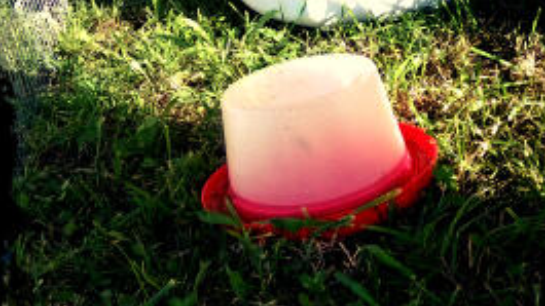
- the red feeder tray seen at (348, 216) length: 225 mm.
